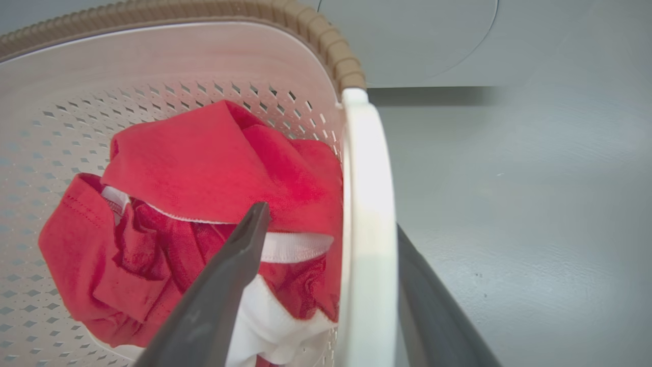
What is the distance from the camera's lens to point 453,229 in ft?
0.682

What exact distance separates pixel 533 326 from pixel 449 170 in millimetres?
133

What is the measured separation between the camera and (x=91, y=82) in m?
0.181

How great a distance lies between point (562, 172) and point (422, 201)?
114 millimetres

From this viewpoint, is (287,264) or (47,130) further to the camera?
(47,130)

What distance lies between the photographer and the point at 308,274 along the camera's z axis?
0.153 m

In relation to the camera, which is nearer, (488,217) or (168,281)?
(168,281)

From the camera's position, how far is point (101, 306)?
0.517 ft

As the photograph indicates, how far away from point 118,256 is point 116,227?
0.021 m

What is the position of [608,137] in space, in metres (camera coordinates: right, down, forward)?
(0.235, -0.055, 0.201)

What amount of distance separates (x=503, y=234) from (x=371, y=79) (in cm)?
17.4

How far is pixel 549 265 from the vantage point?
0.608 ft

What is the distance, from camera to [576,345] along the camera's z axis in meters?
0.167

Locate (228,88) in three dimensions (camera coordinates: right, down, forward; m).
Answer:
(-0.071, -0.083, 0.180)

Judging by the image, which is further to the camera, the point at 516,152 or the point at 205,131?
the point at 516,152

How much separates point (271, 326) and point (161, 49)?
0.185 m

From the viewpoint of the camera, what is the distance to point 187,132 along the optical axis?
157mm

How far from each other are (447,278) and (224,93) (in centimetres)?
22.1

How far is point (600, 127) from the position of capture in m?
0.204

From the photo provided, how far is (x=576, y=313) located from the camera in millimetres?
173

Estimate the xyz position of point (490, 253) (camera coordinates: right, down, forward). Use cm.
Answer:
(12.8, 3.9, 19.7)
